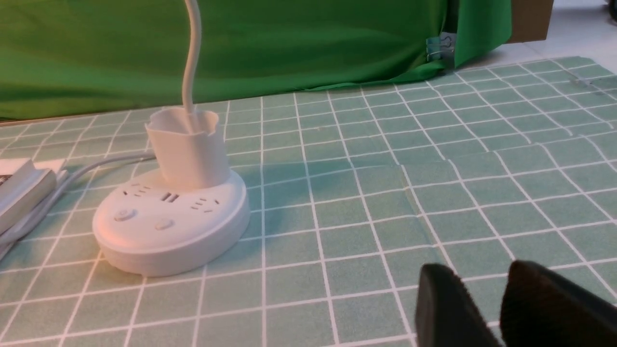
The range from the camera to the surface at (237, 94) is 0.63 m.
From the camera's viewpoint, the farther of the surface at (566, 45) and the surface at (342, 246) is the surface at (566, 45).
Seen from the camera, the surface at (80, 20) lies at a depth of 0.58 m.
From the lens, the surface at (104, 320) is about 0.32 m away.
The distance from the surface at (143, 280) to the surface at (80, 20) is 0.41 m.
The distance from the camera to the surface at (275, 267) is 0.35 m.
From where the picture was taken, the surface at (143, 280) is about 0.35 m away.
